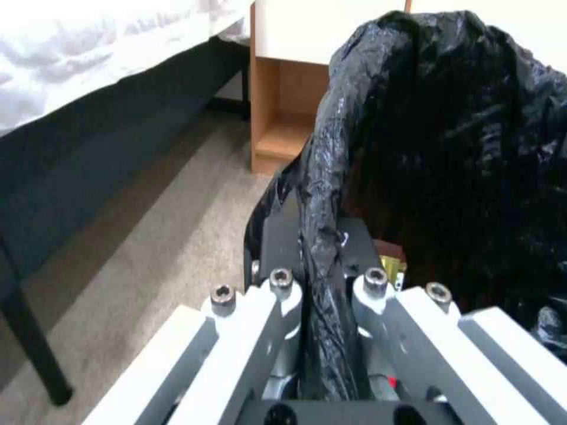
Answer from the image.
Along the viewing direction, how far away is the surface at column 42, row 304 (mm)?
Close to 561 mm.
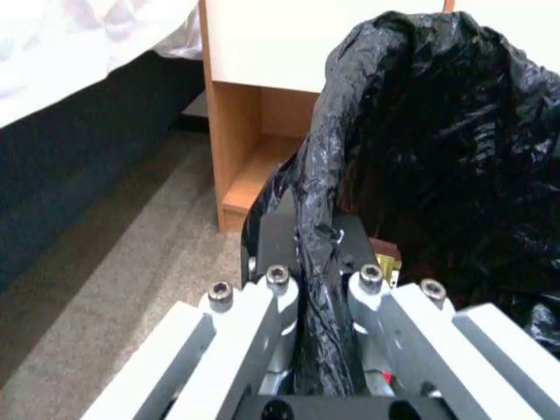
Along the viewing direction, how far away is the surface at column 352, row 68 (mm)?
Close to 121 mm.
